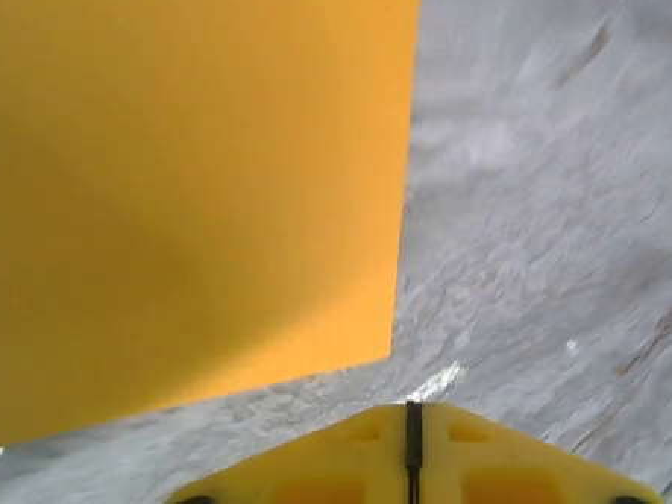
The orange sheet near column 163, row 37 lies to the gripper's left.
In the pointing direction, the distance still to close between the jaws and the orange sheet is 0.8 in.
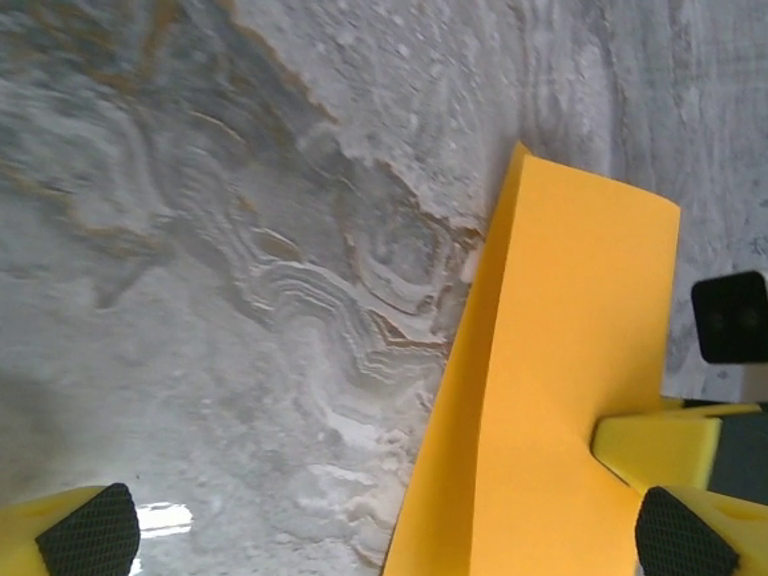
The orange paper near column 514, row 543 lies to the gripper's right.
In the pointing direction, the distance still to close between the jaws and the orange paper is 2.5 in.
